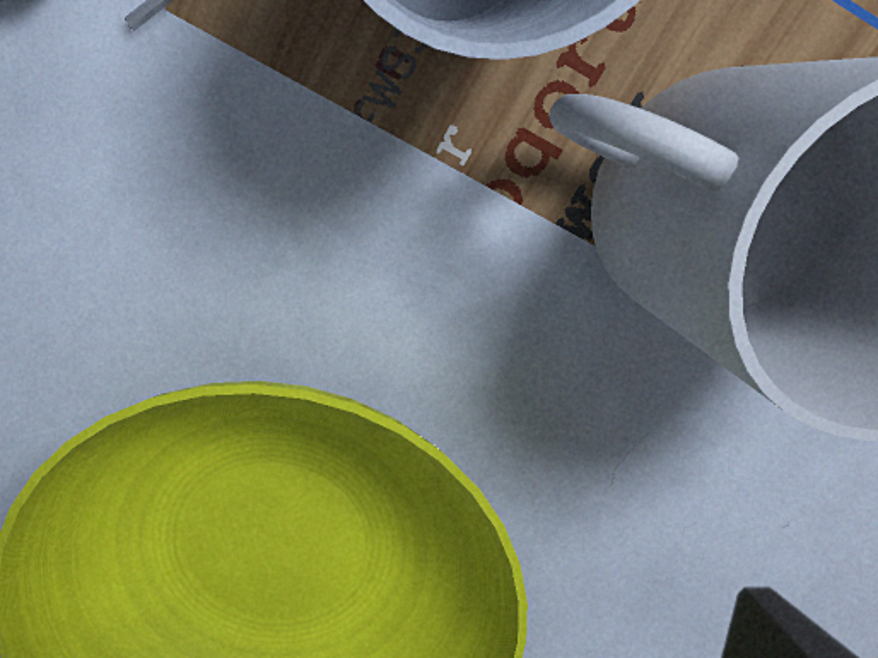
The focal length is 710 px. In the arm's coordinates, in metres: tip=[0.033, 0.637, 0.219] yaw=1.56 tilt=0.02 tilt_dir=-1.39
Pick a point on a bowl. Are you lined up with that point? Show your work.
Bowl: pixel (257, 581)
Going straight down, the gripper lands at: (345, 274)
Gap right in the picture ≈ -0.034 m
Gap up in the picture ≈ -0.136 m
Picture right, in the arm's axes = (cos(yaw), sin(yaw)) = (cos(1.56), sin(1.56)) = (0.011, 1.000)
Picture up, in the arm's axes = (-sin(yaw), cos(yaw)) = (-1.000, 0.011)
Move = gap right × picture right + gap up × picture up = -0.034 × (0.011, 1.000) + (-0.136) × (-1.000, 0.011) = (0.136, -0.035) m
Goal = tip + move = (0.033, 0.637) + (0.136, -0.035) = (0.169, 0.602) m
Length of the move = √(0.136² + (-0.035)²) = 0.140 m
Lined up (within 0.02 m)? 0.140 ≥ 0.02, so no
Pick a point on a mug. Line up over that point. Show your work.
Mug: pixel (713, 224)
Going straight down, the gripper lands at: (345, 274)
Gap right in the picture ≈ 0.088 m
Gap up in the picture ≈ 0.037 m
Picture right, in the arm's axes = (cos(yaw), sin(yaw)) = (cos(1.56), sin(1.56)) = (0.011, 1.000)
Picture up, in the arm's axes = (-sin(yaw), cos(yaw)) = (-1.000, 0.011)
Move = gap right × picture right + gap up × picture up = 0.088 × (0.011, 1.000) + 0.037 × (-1.000, 0.011) = (-0.036, 0.088) m
Goal = tip + move = (0.033, 0.637) + (-0.036, 0.088) = (-0.003, 0.725) m
Length of the move = √((-0.036)² + 0.088²) = 0.095 m
Lined up already (within 0.02 m)? 0.095 ≥ 0.02, so no
